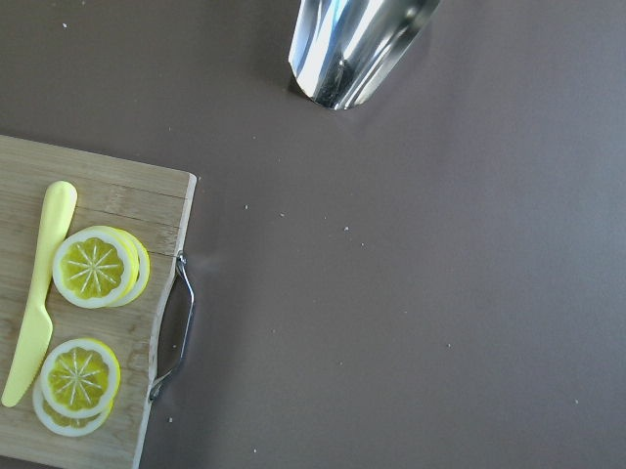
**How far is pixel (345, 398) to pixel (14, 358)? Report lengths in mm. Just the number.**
251

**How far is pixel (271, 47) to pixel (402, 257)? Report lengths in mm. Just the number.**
197

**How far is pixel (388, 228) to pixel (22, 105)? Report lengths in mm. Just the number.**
308

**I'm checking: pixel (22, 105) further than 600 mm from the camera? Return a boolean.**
false

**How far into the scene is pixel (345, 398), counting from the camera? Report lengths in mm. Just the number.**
355

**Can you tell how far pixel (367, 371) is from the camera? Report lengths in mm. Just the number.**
356

